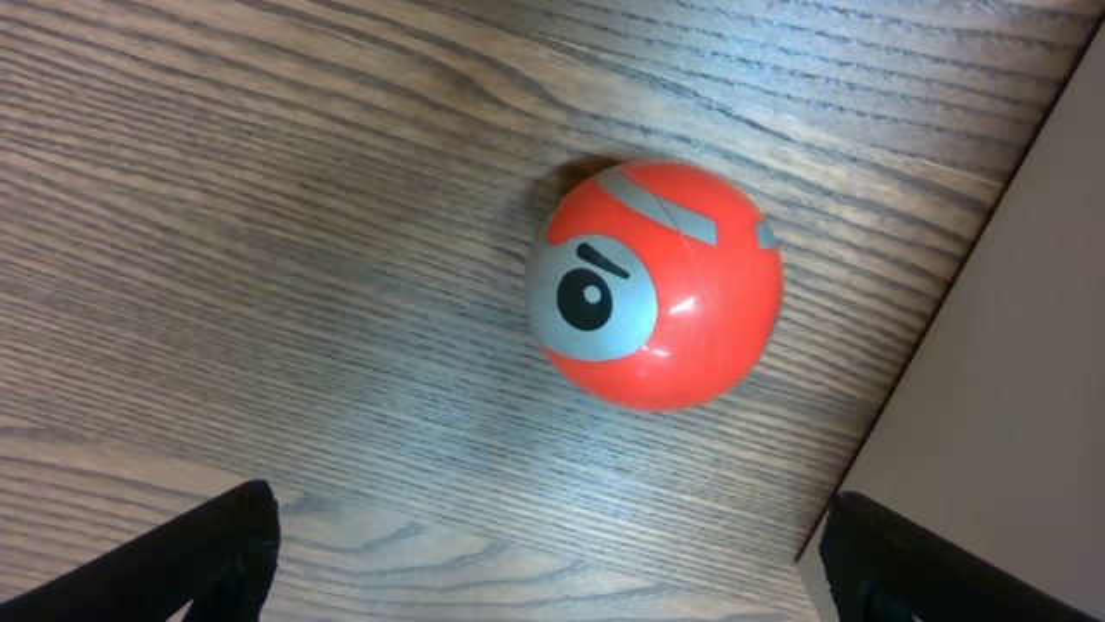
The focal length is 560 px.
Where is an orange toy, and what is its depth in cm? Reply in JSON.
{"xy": [653, 268], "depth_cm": 10.7}
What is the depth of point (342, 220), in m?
0.161
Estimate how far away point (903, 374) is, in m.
0.173
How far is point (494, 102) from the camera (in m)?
0.148
